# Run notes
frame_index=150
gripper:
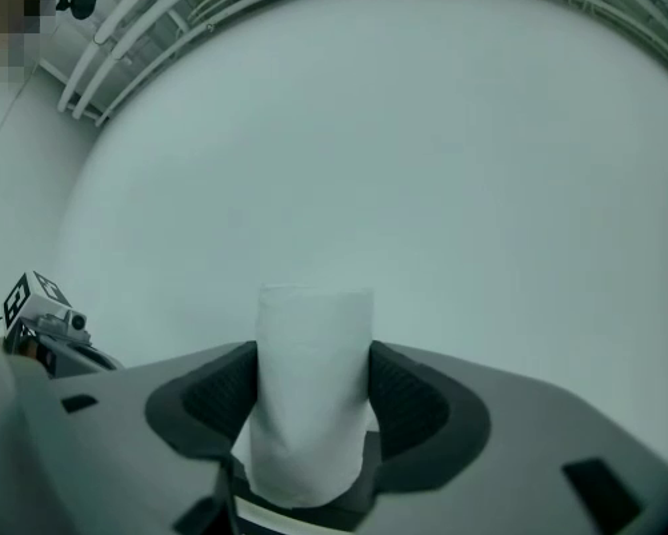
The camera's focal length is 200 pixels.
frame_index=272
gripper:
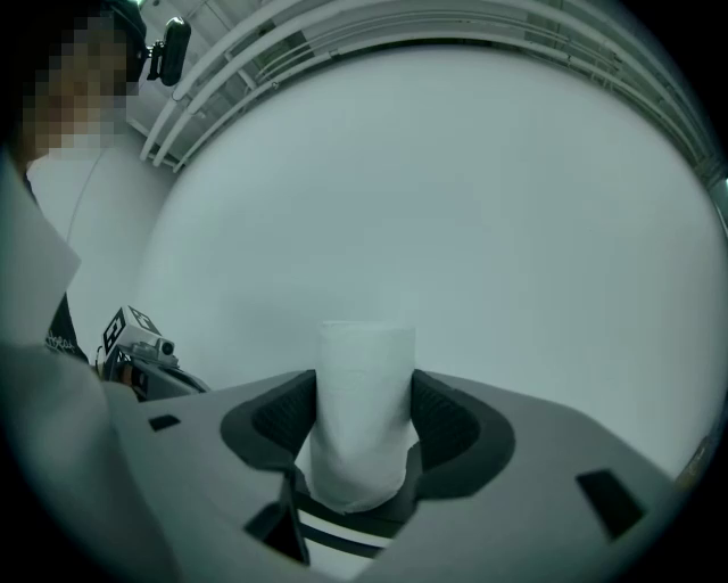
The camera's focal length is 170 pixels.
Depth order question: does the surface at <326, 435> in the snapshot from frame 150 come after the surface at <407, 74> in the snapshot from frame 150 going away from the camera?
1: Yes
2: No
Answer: 2: No
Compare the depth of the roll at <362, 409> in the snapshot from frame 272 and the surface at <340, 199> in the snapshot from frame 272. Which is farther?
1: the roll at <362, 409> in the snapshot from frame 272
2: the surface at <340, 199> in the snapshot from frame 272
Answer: 2: the surface at <340, 199> in the snapshot from frame 272
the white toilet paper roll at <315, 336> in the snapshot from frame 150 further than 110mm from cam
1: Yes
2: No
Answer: 2: No
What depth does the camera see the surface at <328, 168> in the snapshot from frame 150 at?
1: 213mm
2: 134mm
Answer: 1: 213mm
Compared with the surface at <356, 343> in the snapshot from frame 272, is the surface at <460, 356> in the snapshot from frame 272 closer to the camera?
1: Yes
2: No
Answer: 2: No
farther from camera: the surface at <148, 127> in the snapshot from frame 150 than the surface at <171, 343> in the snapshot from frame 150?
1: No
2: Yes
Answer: 2: Yes
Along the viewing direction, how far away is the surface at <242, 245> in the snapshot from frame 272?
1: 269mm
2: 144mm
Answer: 1: 269mm
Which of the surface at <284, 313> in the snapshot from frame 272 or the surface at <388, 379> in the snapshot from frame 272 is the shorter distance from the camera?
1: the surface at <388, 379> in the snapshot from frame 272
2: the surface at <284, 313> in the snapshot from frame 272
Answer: 1: the surface at <388, 379> in the snapshot from frame 272
